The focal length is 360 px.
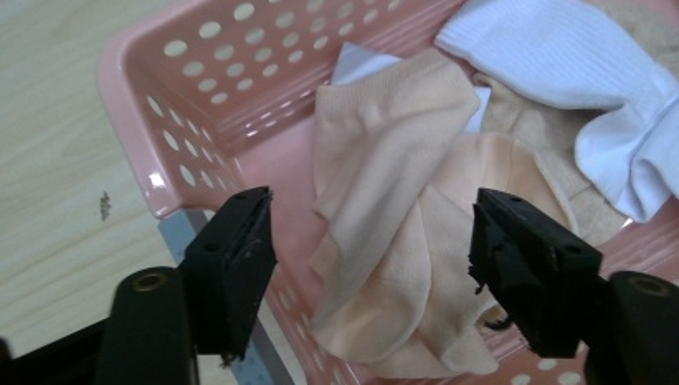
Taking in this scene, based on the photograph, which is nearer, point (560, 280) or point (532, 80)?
point (560, 280)

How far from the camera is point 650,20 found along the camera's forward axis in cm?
19.8

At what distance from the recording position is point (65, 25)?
21.7 cm

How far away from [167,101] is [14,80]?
14.0 cm

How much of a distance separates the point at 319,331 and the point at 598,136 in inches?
6.32

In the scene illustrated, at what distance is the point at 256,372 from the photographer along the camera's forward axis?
0.112 metres

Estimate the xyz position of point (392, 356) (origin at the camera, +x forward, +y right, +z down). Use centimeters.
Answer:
(15.8, 2.3, 7.3)

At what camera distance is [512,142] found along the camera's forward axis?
0.542ft

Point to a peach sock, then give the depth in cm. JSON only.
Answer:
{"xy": [389, 213], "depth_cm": 13.9}

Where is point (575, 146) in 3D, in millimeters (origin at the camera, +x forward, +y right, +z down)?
(171, 114, -22)

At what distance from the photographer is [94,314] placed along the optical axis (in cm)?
19.7

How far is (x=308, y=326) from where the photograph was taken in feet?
0.552

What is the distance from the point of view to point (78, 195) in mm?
205

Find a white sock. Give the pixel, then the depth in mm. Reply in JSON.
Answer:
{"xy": [572, 65], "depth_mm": 189}

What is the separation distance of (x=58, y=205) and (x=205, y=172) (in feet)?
0.383

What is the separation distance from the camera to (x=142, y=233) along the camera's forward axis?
0.202 m

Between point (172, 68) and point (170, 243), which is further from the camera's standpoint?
point (172, 68)

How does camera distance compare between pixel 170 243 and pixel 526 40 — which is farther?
pixel 526 40
